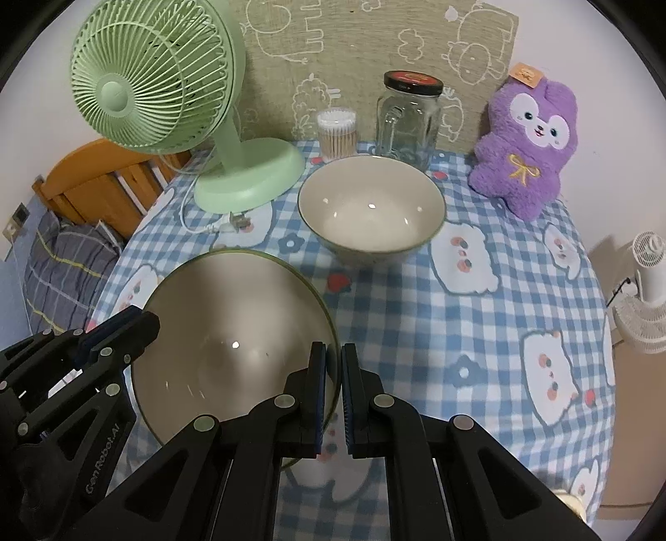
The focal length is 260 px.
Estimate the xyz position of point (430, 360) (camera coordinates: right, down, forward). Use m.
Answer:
(0.085, 0.063, 0.202)

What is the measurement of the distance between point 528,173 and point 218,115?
0.355 metres

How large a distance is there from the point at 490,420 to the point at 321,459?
14.7 cm

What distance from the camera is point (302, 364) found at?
6.00 inches

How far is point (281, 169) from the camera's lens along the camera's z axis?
1.038ft

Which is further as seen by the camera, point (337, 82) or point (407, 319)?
point (337, 82)

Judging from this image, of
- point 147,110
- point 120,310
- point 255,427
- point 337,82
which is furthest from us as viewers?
point 337,82

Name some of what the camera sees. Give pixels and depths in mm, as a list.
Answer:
- checked counter [500, 300]: 223 mm

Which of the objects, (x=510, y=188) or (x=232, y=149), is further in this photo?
(x=232, y=149)

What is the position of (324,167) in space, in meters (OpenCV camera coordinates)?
(-0.006, -0.114, 0.229)

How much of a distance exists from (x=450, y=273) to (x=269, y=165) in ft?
0.884

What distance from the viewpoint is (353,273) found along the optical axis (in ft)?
0.817

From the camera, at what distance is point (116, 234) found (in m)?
0.649

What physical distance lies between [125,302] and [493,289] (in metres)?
0.429

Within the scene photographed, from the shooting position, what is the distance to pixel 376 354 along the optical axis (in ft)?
0.685

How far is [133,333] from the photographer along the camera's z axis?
10.8 cm

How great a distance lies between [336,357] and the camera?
0.115 metres

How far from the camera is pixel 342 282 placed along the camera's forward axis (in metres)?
0.245
